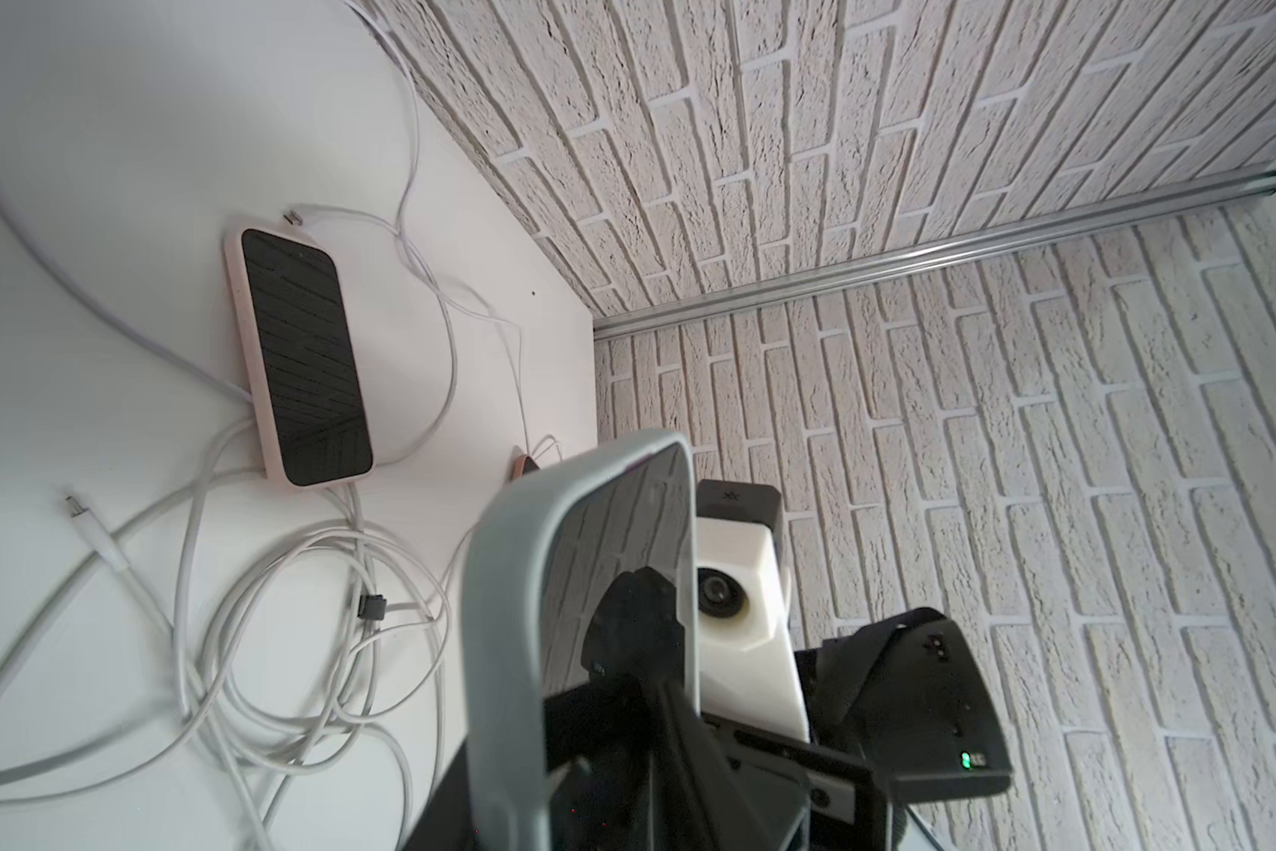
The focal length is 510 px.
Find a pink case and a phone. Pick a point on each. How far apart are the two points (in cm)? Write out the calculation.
Pink case: at (289, 233), depth ≈ 33.1 cm
Phone: at (298, 352), depth ≈ 31.3 cm
Difference in the image plane ≈ 7.7 cm
Depth difference = 33.1 − 31.3 = 1.8 cm
Distance = √(difference in the image plane² + depth difference²) = √(7.7² + 1.8²) = 7.9 cm
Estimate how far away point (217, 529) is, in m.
0.27
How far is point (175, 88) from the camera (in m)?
0.28
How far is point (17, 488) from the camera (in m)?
0.20
